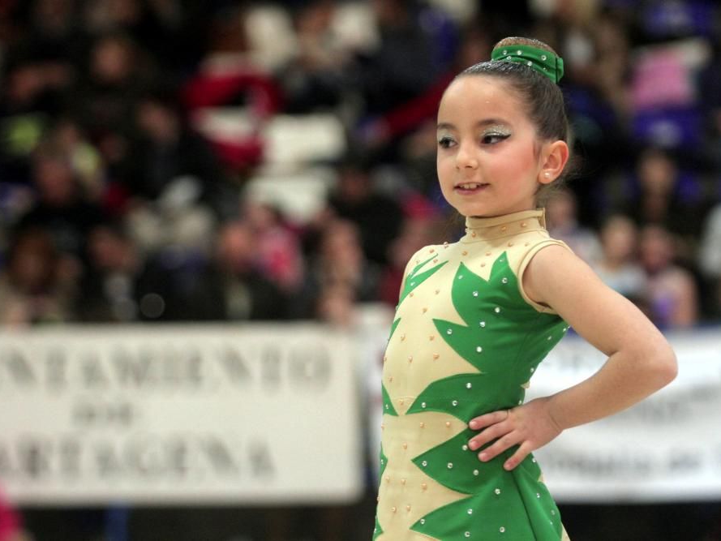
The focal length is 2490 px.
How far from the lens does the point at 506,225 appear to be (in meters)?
5.16

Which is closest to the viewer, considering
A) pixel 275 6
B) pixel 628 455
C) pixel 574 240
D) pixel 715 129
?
pixel 628 455

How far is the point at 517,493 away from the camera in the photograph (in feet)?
16.2

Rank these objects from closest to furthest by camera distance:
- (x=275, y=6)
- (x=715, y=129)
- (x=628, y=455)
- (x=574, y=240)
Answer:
(x=628, y=455) → (x=574, y=240) → (x=715, y=129) → (x=275, y=6)

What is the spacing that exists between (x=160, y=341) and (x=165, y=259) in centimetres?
291

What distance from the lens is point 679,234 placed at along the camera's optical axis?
59.4 ft

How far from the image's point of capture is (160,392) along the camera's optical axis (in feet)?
46.2

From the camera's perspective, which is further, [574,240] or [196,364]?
[574,240]

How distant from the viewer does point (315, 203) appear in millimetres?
20330

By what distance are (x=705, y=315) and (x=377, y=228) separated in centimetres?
359

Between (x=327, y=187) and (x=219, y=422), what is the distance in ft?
20.8

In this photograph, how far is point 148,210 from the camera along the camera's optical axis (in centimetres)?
1877

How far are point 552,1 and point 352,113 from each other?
3469 mm

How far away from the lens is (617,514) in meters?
14.2

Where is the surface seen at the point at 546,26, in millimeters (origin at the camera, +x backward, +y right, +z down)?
(-22352, 1671, -2196)

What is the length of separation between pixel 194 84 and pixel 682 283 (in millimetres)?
7968

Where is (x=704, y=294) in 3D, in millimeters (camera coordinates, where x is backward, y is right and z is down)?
(-16037, 2220, 157)

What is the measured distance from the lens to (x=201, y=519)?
14692 millimetres

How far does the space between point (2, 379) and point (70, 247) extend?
11.0 feet

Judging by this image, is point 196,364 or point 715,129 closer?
point 196,364

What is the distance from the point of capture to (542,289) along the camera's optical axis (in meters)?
4.85

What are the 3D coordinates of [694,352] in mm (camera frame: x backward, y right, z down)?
(-13937, 1875, 460)

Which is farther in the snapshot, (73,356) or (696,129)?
(696,129)
